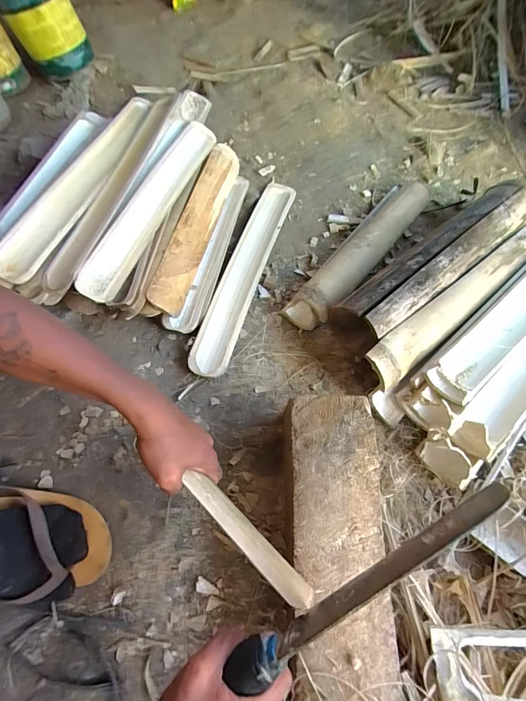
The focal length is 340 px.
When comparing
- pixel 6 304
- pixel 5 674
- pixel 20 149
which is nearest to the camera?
pixel 6 304

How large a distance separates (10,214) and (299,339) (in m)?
0.546

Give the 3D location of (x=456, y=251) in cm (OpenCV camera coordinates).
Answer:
(32.2, -16.5, 55.9)

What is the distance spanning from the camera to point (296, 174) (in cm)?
78.7

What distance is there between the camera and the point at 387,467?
49.4 centimetres

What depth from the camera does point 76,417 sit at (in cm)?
53.3

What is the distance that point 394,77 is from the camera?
95.1 cm

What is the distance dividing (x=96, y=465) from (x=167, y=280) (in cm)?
31.0

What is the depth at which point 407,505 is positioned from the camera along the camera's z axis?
0.478 meters

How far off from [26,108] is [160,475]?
1.123 m

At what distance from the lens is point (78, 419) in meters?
0.532

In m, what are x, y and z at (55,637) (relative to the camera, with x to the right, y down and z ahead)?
(-0.259, 0.358, 0.420)

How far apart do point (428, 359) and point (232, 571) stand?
0.420 meters

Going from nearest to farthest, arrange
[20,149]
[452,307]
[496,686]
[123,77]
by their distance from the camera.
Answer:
1. [496,686]
2. [452,307]
3. [20,149]
4. [123,77]

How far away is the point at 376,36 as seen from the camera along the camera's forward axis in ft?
3.527

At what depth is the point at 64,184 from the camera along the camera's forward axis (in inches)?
23.55

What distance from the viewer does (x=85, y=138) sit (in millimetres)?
672

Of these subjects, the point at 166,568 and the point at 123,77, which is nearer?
the point at 166,568

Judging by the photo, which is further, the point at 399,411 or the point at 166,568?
the point at 399,411

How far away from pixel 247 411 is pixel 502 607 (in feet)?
1.335

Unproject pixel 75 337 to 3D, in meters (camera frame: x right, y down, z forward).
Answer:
(-0.185, -0.013, 0.331)

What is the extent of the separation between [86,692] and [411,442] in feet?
1.713

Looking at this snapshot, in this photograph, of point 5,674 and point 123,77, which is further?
point 123,77
